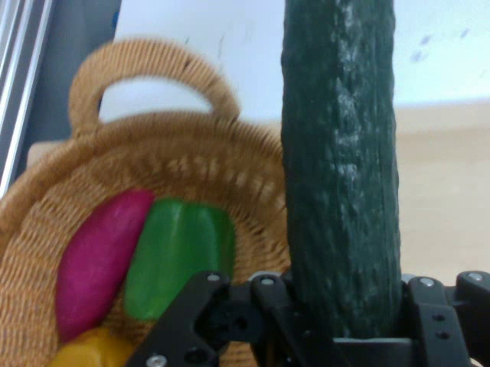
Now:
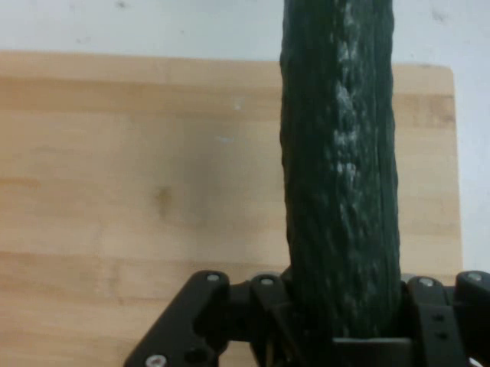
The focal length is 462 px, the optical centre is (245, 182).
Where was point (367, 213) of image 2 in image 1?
moved
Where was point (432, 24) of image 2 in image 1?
out of view
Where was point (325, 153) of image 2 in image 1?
moved
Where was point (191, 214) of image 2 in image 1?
out of view
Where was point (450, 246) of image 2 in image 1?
out of view
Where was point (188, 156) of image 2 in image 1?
out of view
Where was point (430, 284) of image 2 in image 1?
on the gripper
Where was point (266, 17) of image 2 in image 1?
out of view
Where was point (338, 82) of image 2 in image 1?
moved
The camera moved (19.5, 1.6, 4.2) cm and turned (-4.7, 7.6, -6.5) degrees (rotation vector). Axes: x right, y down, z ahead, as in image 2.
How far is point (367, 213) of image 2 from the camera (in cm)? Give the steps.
In image 1: it moved, so can't triangulate
Depth ≈ 12.0 cm
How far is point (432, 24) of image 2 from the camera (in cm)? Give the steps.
In image 1: out of view, so can't triangulate
Depth ≈ 32.6 cm
